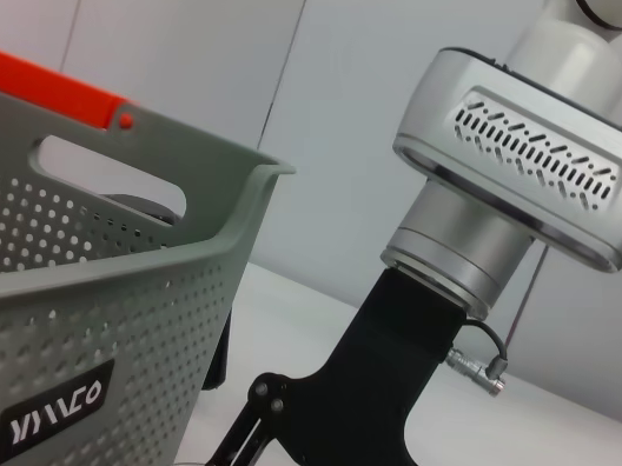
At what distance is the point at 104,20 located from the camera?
657 mm

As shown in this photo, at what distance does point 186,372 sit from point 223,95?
0.651 metres

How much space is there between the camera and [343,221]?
3.043ft

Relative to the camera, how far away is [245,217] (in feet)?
1.100

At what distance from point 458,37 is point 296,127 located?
232mm

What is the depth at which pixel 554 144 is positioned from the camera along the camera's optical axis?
11.41 inches

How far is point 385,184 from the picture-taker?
2.976 ft

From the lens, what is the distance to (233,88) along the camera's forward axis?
0.954 meters

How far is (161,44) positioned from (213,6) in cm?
11.0

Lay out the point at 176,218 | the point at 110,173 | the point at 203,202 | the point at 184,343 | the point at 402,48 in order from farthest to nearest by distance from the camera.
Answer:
the point at 402,48 → the point at 110,173 → the point at 176,218 → the point at 203,202 → the point at 184,343

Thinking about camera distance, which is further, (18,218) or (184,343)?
(18,218)

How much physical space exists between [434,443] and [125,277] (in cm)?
40.1

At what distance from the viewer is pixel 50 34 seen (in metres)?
0.572

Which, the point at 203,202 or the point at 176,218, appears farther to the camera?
the point at 176,218

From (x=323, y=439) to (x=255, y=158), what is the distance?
0.165 meters

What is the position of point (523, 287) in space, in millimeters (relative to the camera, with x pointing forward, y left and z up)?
(862, -256, -66)

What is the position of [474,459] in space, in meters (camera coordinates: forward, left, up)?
(0.573, -0.130, -0.181)

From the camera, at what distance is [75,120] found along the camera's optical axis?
0.452 m

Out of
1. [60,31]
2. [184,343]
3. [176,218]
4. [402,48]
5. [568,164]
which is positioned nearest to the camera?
[568,164]

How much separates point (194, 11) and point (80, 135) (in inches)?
16.44

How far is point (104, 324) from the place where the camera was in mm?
257

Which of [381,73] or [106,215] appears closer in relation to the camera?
[106,215]

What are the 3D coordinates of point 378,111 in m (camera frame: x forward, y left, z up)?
(0.904, -0.085, 0.154)
